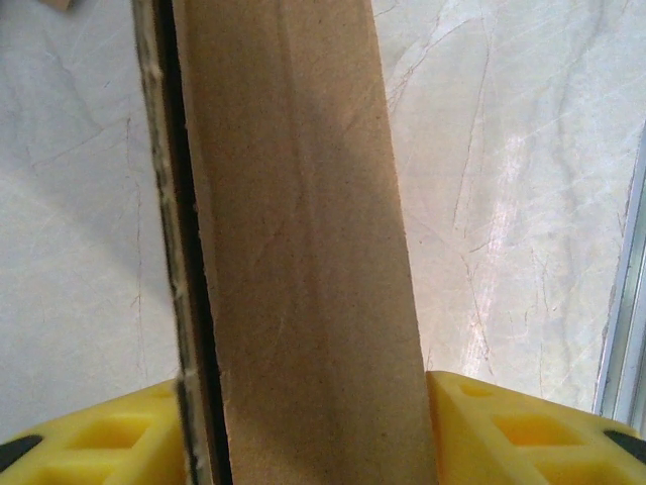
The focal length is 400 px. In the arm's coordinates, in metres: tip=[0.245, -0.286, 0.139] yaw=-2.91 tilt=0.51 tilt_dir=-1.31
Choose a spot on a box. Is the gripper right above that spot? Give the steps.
Box: pixel (304, 388)
Spot straight below the gripper: (320, 393)
Error right in the image ≈ -0.002 m
Error up in the image ≈ 0.009 m
Image right, in the arm's axes = (cos(yaw), sin(yaw)) = (cos(-2.91), sin(-2.91)) = (-0.973, -0.230)
Image up, in the arm's axes = (-sin(yaw), cos(yaw)) = (0.230, -0.973)
Move = error right × image right + error up × image up = -0.002 × (-0.973, -0.230) + 0.009 × (0.230, -0.973) = (0.004, -0.008) m
New position = tip + move = (0.245, -0.286) + (0.004, -0.008) = (0.249, -0.294) m
Distance to move = √(0.004² + (-0.008)²) = 0.009 m
Lined up (within 0.02 m)? 0.009 < 0.02, so yes
